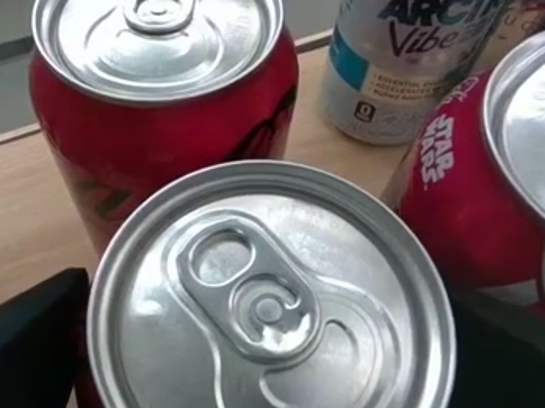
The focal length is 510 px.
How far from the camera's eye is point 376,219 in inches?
3.40

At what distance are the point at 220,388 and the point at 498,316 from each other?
0.155 feet

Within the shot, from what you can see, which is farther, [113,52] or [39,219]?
[39,219]

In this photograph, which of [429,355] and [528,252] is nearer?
[429,355]

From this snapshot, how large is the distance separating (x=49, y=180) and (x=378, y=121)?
150 mm

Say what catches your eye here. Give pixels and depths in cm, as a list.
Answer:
- red can (270, 307): 7.4 cm

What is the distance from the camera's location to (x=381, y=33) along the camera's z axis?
0.630ft

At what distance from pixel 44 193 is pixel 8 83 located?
133.9cm

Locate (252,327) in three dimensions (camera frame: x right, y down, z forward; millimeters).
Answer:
(-3, 18, 74)

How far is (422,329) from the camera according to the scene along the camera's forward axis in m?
0.078

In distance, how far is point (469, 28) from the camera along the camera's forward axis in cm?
19.0

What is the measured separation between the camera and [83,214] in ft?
0.436

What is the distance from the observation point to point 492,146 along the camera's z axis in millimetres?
95

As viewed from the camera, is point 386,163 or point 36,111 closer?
point 36,111

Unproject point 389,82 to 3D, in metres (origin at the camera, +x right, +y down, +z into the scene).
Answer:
(0.046, -0.049, 0.210)

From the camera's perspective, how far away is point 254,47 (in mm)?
104

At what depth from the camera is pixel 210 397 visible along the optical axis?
69mm
